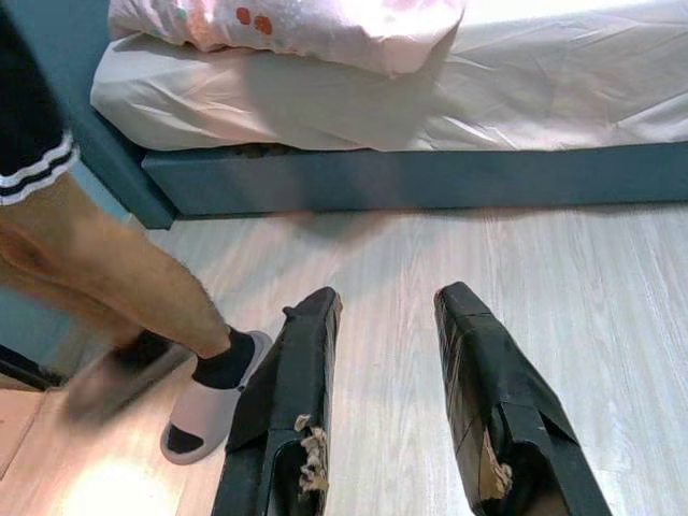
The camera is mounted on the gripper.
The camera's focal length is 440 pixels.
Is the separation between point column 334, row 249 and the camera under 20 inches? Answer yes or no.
no
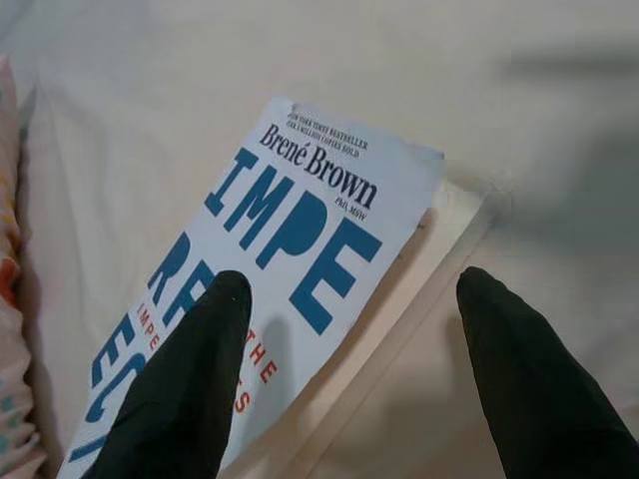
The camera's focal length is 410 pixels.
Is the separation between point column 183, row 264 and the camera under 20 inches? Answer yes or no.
yes
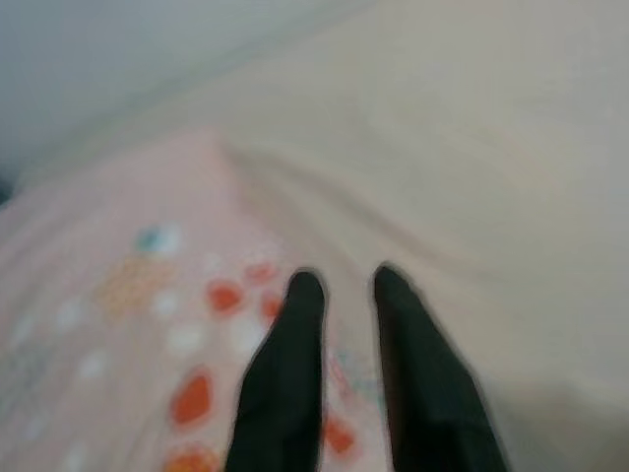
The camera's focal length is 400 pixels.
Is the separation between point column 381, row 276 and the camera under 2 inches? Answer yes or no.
no
